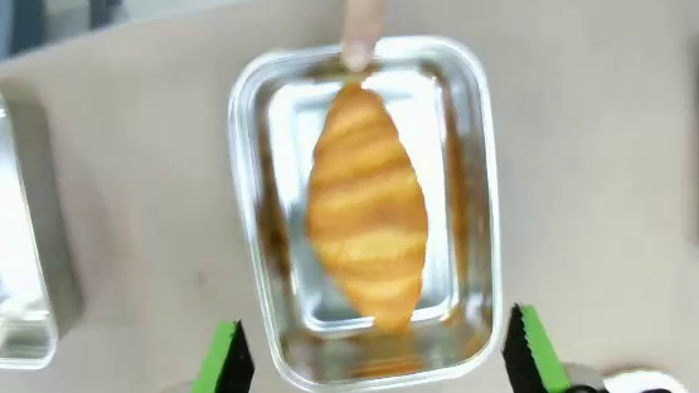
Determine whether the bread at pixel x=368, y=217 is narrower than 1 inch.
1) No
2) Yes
1)
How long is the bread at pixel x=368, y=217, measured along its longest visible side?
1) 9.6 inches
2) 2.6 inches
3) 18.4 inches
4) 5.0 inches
4)
